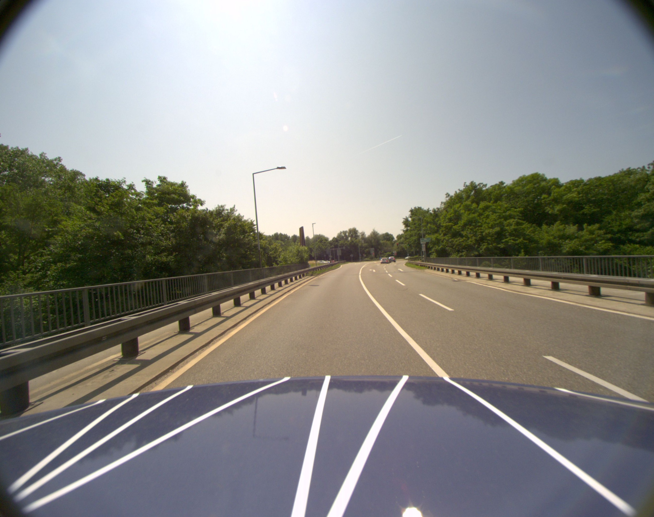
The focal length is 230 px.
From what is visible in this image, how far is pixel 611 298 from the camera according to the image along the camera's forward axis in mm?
6562

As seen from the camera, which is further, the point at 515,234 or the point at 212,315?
the point at 515,234

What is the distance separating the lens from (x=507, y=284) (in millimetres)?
10261

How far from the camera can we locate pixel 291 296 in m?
10.7

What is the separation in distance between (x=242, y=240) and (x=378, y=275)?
10.8m

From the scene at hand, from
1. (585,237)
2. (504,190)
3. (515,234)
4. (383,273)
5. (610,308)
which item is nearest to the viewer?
(610,308)

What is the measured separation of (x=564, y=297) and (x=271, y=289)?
11.2m

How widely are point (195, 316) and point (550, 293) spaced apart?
10921 mm

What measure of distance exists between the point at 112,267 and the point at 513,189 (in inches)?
2546

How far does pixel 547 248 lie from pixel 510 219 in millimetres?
7393

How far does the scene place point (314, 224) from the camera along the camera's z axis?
142ft

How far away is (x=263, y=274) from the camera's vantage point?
1762cm

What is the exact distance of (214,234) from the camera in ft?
55.9

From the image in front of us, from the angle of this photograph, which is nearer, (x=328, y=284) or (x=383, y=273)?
(x=328, y=284)

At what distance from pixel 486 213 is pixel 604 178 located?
29.3 m

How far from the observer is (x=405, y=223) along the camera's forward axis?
191ft

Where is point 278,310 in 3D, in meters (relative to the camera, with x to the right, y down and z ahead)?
(-1.68, 1.64, 7.72)

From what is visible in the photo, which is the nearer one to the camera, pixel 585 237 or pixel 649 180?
pixel 585 237

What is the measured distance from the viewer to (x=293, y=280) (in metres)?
17.2

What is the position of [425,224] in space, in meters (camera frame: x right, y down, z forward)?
(17.81, -6.76, 42.20)

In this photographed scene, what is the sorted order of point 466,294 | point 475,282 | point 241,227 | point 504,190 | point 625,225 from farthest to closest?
point 504,190 > point 625,225 > point 241,227 > point 475,282 > point 466,294

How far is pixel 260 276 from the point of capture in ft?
56.2

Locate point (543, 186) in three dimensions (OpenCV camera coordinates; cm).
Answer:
(4091, -1409, 4356)
